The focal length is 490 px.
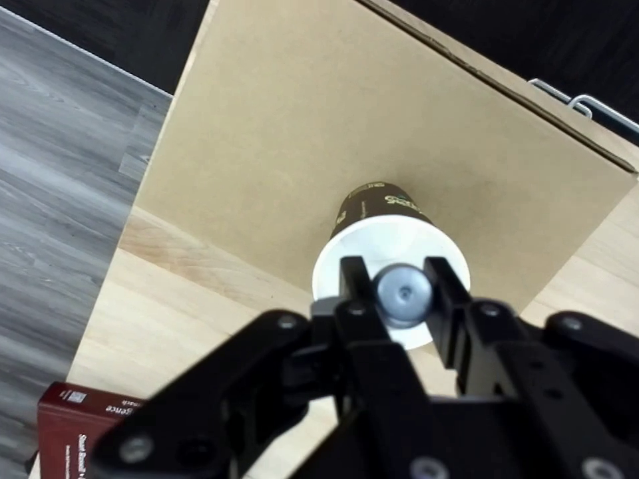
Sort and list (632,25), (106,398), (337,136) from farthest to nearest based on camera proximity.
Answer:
(632,25)
(106,398)
(337,136)

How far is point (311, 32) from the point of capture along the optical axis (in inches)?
12.79

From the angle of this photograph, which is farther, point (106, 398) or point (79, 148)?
point (79, 148)

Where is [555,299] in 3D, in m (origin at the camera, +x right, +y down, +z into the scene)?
(0.237, 0.061, 0.498)

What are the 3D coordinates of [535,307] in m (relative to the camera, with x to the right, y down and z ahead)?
(0.219, 0.069, 0.502)

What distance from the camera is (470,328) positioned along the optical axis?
12.3 centimetres

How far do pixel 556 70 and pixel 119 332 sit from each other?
1.17 m

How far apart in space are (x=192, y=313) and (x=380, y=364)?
0.45m

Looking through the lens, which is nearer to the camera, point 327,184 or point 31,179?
point 327,184

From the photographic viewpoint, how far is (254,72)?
336 millimetres

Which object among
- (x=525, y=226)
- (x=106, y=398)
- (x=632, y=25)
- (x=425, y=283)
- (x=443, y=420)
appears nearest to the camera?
(x=443, y=420)

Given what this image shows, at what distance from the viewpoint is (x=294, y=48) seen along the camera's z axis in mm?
329

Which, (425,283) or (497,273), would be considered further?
(497,273)

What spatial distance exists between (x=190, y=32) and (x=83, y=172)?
0.50m

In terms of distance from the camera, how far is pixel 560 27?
1176mm

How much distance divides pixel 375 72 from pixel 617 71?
1.16 meters

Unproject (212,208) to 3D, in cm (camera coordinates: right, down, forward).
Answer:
(-8.4, -2.4, 37.9)

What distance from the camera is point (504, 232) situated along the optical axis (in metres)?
0.38

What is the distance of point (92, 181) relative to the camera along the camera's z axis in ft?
4.48

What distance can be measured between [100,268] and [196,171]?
1.27 metres

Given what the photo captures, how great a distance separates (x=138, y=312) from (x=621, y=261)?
1.611 ft

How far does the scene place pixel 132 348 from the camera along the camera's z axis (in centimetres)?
54.2

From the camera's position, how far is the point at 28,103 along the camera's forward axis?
1278mm
